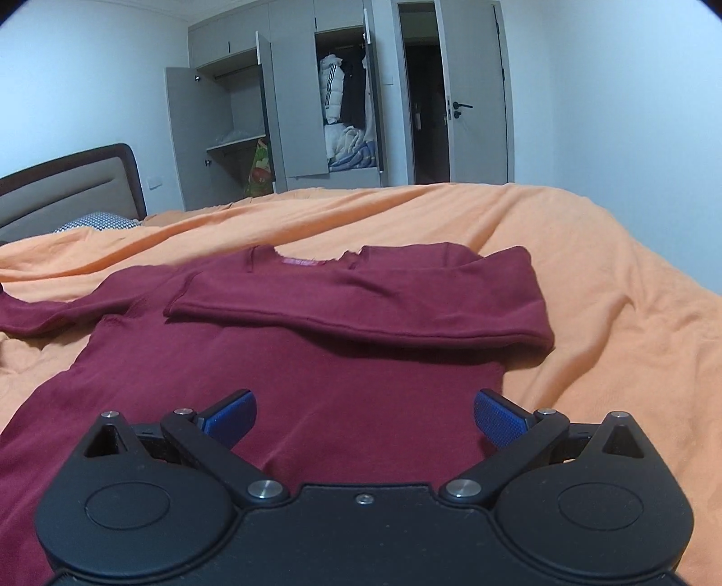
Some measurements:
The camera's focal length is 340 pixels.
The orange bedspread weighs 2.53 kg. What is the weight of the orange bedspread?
The orange bedspread weighs 2.53 kg.
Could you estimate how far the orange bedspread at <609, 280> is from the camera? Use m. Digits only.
0.28
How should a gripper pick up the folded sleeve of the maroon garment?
Pinch the edge and lift gently
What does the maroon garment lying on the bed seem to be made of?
Soft knit fabric
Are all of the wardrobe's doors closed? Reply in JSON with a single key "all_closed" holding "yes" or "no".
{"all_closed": "no"}
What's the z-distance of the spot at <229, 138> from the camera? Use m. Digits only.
2.96
